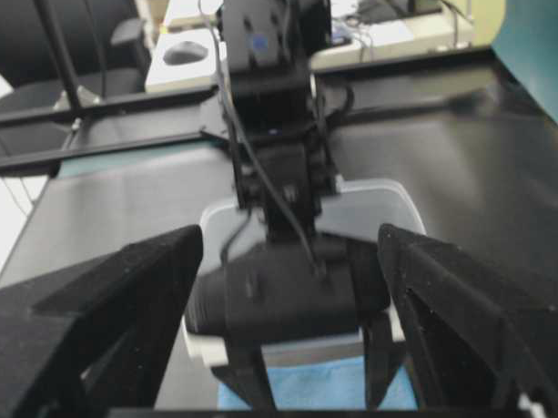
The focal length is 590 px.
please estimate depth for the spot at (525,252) It's 21.3 inches away.
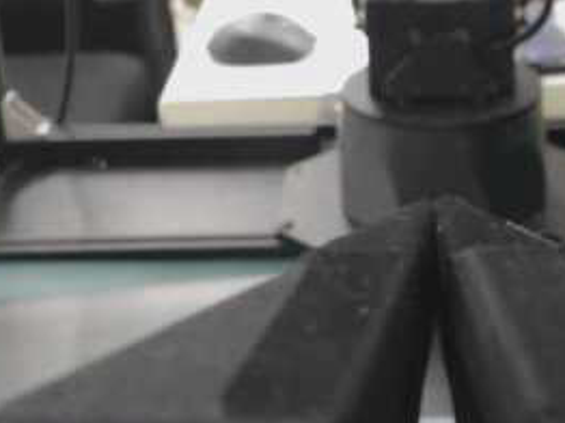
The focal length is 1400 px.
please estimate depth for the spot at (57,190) It's 34.4 inches away.
